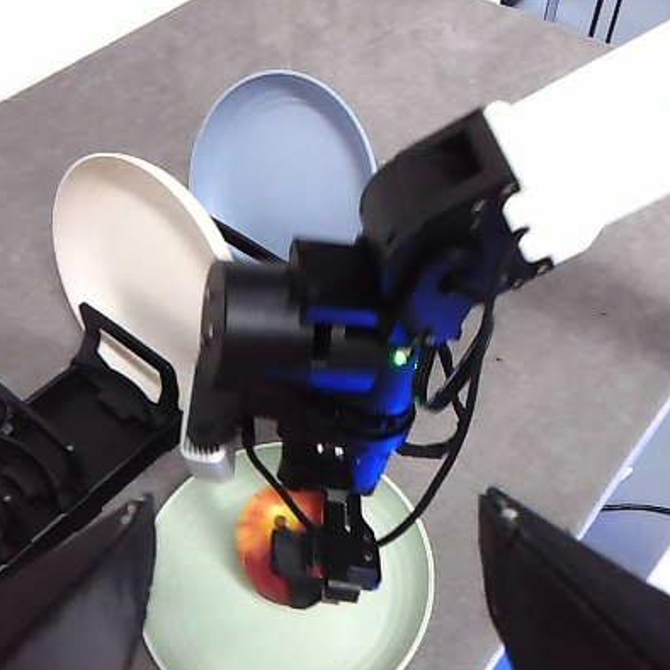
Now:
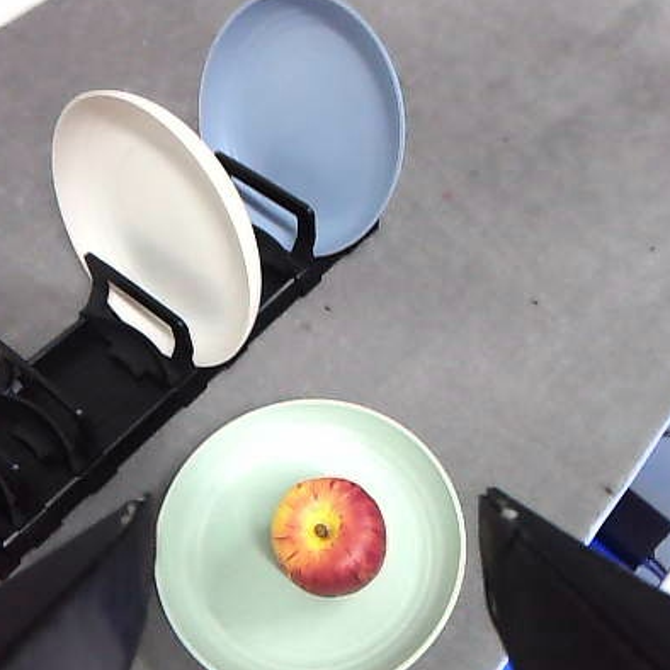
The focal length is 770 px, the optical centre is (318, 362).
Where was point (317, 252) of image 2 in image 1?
hidden
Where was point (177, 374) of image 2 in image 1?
[162, 418]
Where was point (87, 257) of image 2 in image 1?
[81, 307]
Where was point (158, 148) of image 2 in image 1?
[155, 208]
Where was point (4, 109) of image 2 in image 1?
[4, 175]
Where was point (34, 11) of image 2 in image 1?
[36, 88]
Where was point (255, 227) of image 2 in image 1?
hidden
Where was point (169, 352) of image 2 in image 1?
[155, 397]
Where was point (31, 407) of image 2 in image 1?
[20, 447]
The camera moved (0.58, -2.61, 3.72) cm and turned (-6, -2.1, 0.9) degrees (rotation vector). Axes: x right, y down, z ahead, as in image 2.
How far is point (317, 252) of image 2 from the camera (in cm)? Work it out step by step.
Same point in image 1: hidden, so can't triangulate
Estimated depth ~ 61.2 cm
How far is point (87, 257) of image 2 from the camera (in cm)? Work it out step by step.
Same point in image 1: (81, 307)
Lens distortion: small
With the camera's turn undone = (81, 307) rotated by (6, 2.1, -0.9) degrees = (107, 230)
Parallax in y = 230 - 257 = -27 px
Pixels from centre = 230 - 362 = -132 px
Depth = (focal length * move down - pixels from centre * move ahead) / parallax = (770 * (-2.61) - (-132) * 3.72) / (-27) = (-2009.7 - (-491.04)) / (-27) = -1518.66 / (-27) = 56.2 cm
